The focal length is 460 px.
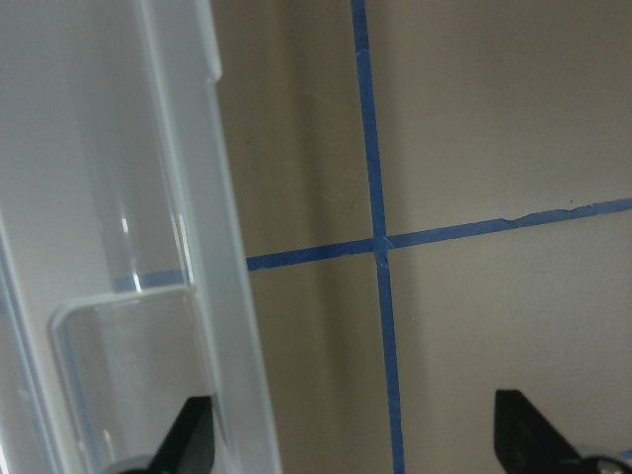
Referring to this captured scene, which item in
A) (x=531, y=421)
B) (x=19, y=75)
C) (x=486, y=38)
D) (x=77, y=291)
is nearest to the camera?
(x=531, y=421)

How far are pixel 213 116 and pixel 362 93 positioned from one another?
0.103 meters

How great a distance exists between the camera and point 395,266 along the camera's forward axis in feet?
1.125

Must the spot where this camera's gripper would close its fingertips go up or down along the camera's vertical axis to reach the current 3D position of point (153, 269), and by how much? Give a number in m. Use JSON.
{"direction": "up", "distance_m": 0.036}

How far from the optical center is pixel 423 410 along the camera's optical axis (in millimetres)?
368

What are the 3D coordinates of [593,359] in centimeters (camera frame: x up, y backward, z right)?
(-10.7, -39.8, 24.0)

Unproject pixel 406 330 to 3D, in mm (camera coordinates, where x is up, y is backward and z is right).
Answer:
(-72, -353, 68)

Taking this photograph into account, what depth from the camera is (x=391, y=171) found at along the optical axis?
331 millimetres

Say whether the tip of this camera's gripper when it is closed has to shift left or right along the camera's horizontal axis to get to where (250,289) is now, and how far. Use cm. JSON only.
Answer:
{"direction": "left", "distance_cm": 5.9}

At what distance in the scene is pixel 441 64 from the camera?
326 mm

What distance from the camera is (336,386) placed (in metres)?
0.348

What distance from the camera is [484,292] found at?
0.363 metres

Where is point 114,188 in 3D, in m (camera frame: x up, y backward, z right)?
(0.031, -0.292, -0.130)

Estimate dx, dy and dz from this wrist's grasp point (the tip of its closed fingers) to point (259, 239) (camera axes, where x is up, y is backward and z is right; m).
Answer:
(0.056, -0.158, -0.052)

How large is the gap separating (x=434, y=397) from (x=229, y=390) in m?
0.162

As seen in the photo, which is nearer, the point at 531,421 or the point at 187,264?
the point at 531,421

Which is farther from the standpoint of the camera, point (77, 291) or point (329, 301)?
point (329, 301)

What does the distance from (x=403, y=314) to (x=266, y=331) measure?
0.105 metres

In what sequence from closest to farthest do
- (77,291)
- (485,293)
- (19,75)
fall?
(19,75) → (77,291) → (485,293)

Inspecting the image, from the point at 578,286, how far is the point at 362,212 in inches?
7.88

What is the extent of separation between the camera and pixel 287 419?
1.128 feet

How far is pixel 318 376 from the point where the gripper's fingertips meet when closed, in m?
0.190

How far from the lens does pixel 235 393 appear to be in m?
0.331

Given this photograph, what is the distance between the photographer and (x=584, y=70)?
35.2cm

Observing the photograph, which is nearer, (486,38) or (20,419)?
(20,419)

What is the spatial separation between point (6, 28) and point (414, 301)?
1.046 ft

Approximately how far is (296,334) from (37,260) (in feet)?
0.581
